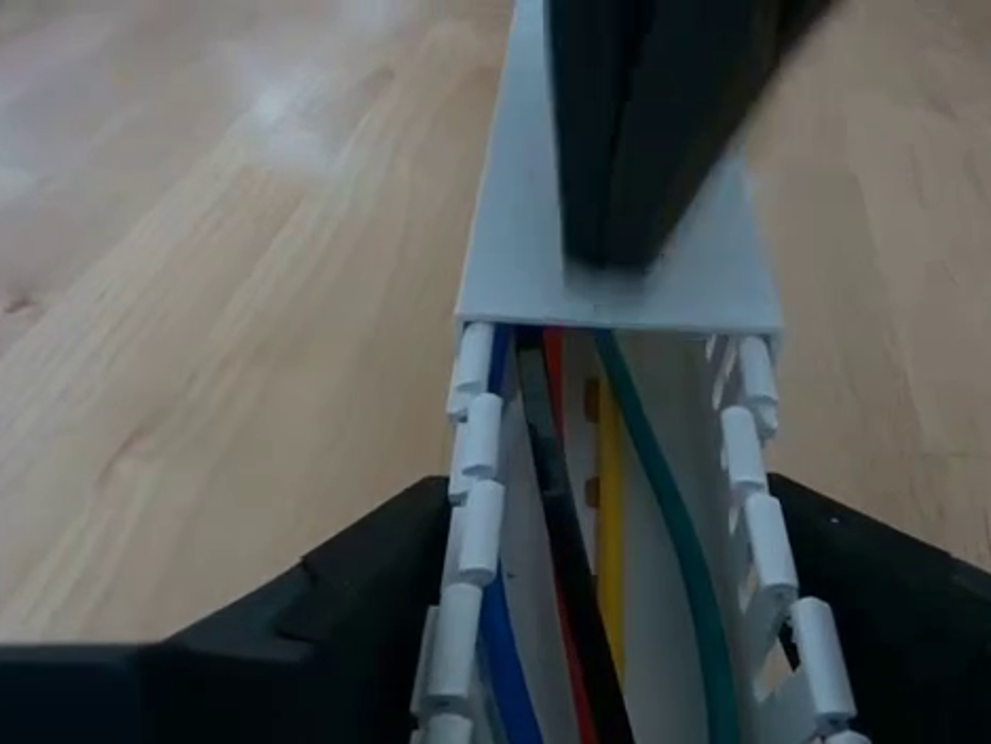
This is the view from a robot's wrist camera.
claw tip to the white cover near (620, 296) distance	3 cm
